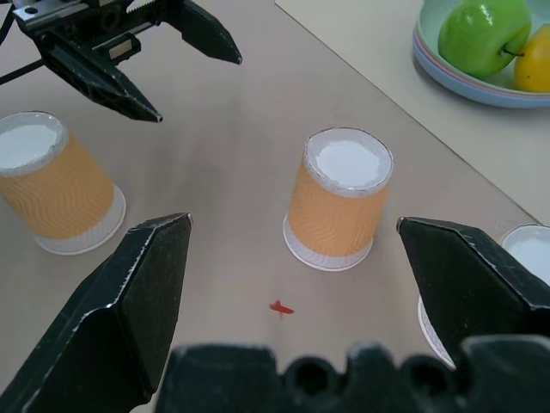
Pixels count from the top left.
Where along the depth axis is pixel <185, 128>, counting from the camera, in cm? Round it. 34 centimetres.
Say the depth of pixel <356, 156>. Report lengths in cm. Round it. 21 centimetres.
Of pixel <313, 77> and pixel <147, 163>, which is a longer way from the camera? Pixel <313, 77>.
What is the distance between pixel <271, 320> and pixel <147, 163>, measured point to point, in cm? Round it. 18 centimetres.
what depth is pixel <162, 243> at
Report lengths in cm. Round it. 8 centimetres.
Distance from camera: which is greater, pixel <153, 386> or pixel <271, 320>? Pixel <271, 320>.
